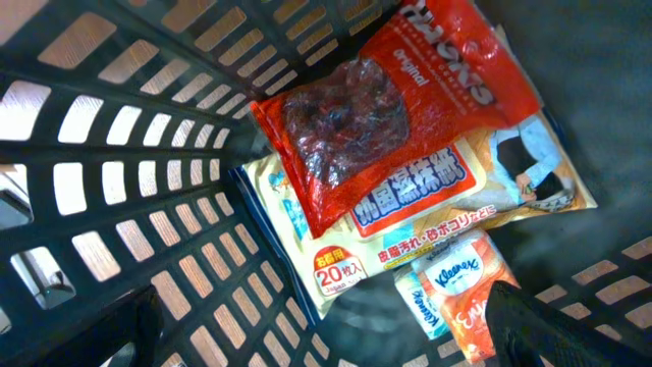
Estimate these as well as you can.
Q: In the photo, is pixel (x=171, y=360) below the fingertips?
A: yes
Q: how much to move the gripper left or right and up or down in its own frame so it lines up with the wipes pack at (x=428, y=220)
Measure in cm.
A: right: 6.8 cm; down: 4.6 cm
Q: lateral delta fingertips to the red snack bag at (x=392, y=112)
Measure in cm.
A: right: 4.1 cm
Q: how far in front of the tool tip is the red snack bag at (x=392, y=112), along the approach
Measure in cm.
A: ~13.1 cm
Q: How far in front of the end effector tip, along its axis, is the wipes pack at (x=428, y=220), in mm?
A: ~116 mm
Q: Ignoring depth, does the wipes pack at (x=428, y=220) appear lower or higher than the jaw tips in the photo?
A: higher
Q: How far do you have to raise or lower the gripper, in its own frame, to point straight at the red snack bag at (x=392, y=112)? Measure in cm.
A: up: 2.2 cm
